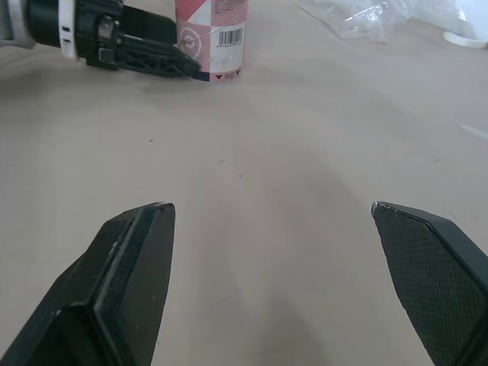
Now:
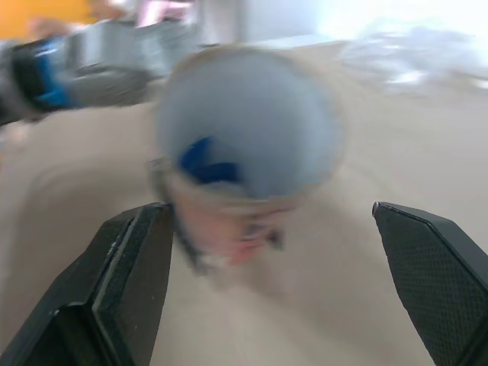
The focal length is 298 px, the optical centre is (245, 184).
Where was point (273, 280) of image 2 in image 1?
hidden
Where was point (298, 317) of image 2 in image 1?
hidden
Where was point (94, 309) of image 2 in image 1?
on the gripper
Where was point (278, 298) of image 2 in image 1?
hidden
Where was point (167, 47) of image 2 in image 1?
out of view
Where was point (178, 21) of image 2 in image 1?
out of view
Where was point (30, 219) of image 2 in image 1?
out of view
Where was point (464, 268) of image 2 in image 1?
on the gripper
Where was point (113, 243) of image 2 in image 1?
on the gripper
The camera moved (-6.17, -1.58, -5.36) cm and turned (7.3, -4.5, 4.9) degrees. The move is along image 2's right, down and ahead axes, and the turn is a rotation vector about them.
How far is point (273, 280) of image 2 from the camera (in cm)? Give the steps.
Match in image 1: hidden, so can't triangulate
Estimated depth ≈ 19.3 cm
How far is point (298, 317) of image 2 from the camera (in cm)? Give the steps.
Match in image 1: hidden, so can't triangulate
Estimated depth ≈ 16.8 cm
